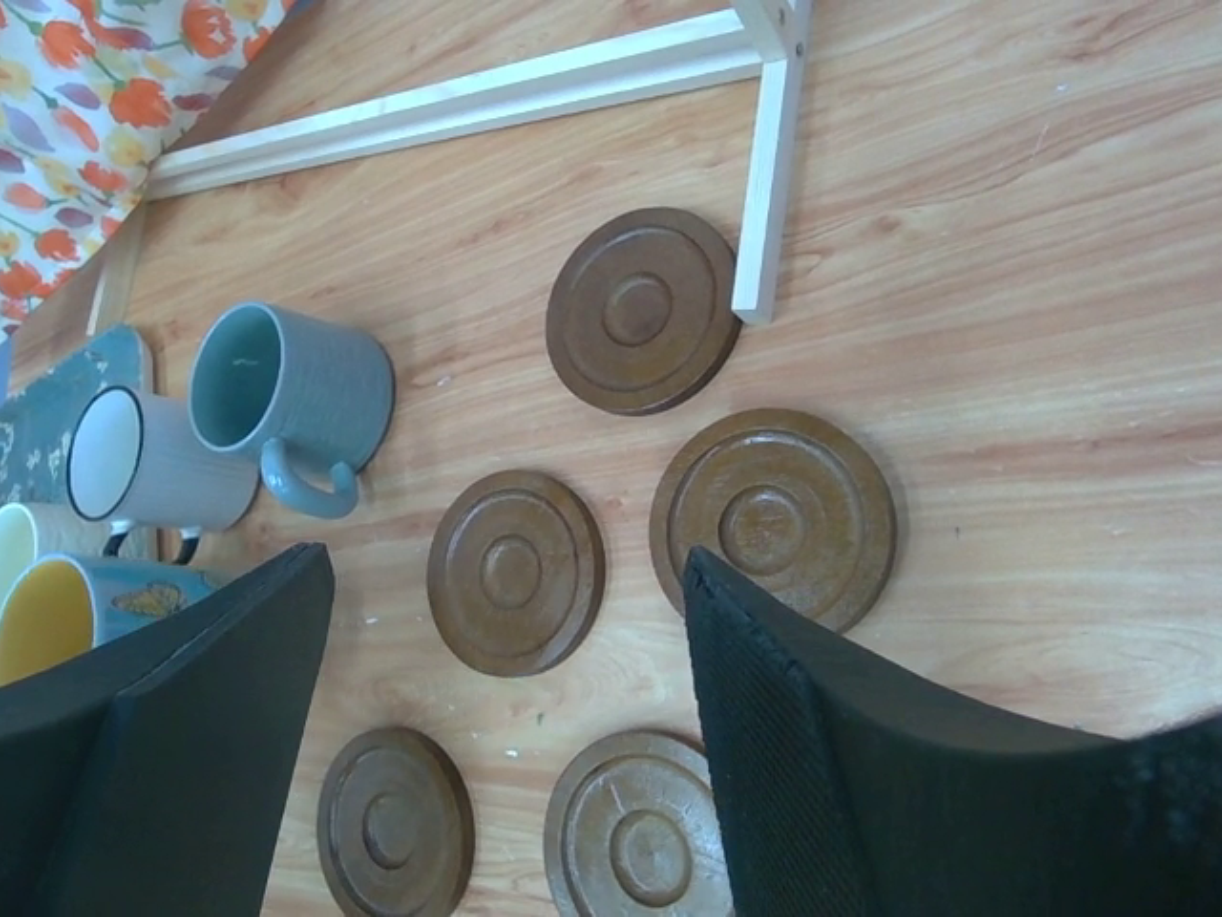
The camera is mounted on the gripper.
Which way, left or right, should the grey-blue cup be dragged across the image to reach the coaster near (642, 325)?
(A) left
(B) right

B

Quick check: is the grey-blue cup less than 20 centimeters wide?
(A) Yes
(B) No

A

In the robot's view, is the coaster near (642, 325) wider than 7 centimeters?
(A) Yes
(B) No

A

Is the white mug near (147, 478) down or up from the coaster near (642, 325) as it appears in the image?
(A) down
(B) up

A

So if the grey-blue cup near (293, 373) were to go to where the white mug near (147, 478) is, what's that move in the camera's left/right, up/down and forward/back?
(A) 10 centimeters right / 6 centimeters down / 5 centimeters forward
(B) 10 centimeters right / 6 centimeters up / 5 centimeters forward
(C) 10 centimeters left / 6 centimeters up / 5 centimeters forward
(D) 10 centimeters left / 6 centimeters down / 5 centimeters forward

D

